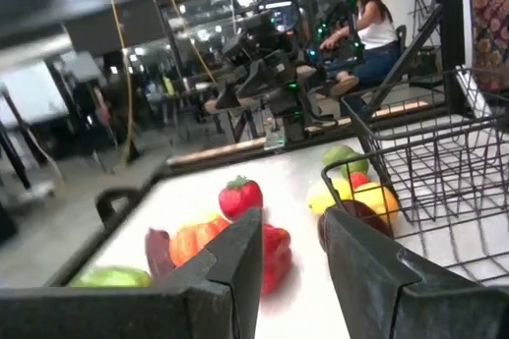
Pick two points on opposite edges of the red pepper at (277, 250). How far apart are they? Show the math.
Real span ≈ 6.2 cm
Opposite edges: (276, 286), (278, 228)
Span in the image = √((278 - 276)² + (286 - 228)²) = 58 px
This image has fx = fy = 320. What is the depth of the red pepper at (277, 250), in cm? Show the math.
Distance from the camera = focal length × real span / span in the image = 320 × 6.2 / 58 = 34.2 cm
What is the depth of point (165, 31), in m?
4.47
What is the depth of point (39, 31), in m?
4.41
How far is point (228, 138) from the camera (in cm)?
232.2
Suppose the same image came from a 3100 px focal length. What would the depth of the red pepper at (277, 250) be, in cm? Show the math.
Distance from the camera = focal length × real span / span in the image = 3100 × 6.2 / 58 = 331.4 cm
